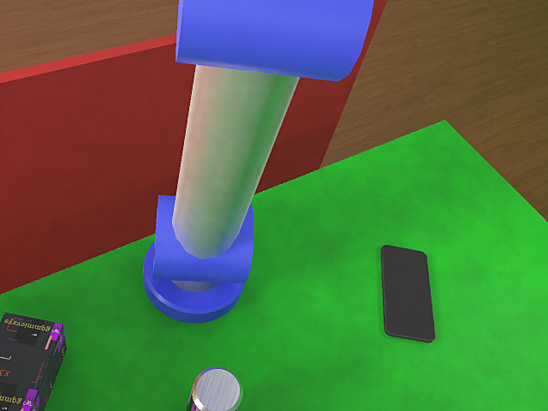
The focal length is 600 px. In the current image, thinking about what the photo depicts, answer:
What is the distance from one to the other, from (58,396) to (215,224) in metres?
0.291

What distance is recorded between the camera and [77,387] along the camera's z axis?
71.9cm

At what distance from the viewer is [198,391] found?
23.99 inches

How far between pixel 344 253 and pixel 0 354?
19.56 inches

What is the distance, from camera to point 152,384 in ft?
2.427

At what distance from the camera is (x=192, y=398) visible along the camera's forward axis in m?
0.612

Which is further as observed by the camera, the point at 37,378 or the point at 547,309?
the point at 547,309

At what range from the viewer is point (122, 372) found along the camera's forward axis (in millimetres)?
741

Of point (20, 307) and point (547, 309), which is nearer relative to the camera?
point (20, 307)

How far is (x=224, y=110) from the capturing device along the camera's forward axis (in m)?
0.464

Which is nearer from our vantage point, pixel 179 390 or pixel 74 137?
pixel 179 390

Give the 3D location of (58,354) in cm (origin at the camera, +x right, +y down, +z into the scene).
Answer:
(-25.3, 17.6, 70.4)

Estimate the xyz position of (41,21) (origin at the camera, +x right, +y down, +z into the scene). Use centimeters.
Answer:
(-88.8, -70.1, 228.4)

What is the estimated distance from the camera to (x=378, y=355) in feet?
2.717

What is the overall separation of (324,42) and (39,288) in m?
0.570

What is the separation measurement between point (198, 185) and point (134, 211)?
0.724 m

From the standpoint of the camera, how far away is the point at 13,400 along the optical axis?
62.7 cm

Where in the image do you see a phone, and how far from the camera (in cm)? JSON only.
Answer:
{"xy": [407, 294], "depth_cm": 89.1}
